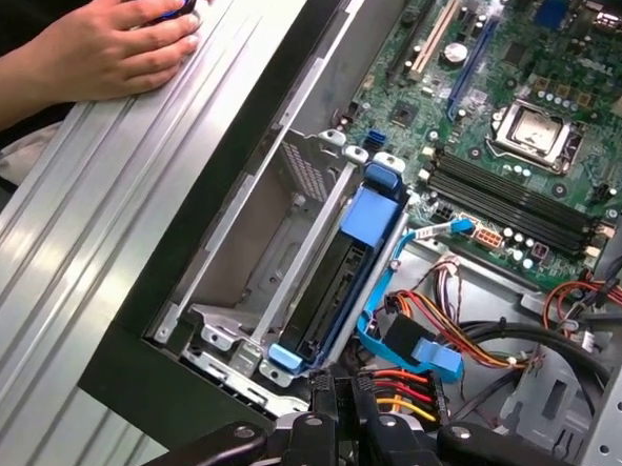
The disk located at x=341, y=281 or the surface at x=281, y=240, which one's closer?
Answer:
disk located at x=341, y=281
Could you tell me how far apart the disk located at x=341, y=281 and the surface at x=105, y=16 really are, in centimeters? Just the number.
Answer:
35.4
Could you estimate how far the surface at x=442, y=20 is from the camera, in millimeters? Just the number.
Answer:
382
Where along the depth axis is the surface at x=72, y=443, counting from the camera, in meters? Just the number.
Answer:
0.376
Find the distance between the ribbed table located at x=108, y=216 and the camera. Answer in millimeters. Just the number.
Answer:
415
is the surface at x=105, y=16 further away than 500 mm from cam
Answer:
no
